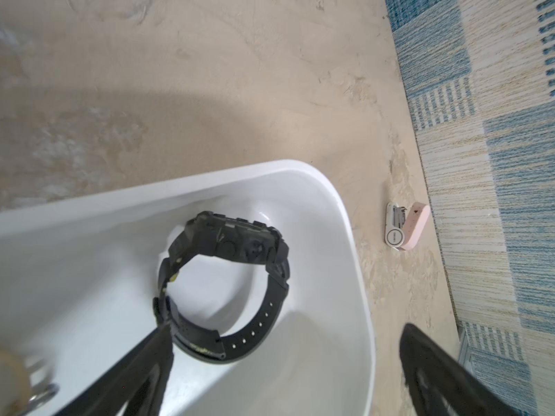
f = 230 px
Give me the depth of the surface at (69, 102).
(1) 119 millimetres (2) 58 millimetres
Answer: 1
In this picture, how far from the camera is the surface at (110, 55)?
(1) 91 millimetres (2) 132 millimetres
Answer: 2
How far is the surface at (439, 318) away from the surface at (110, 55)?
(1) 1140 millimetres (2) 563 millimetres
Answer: 2
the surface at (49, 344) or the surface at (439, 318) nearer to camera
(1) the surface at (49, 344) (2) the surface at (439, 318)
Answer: 1
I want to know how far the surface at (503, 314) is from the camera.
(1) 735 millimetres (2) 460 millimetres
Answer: 2
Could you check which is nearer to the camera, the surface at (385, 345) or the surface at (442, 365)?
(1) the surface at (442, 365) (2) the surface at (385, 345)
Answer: 1
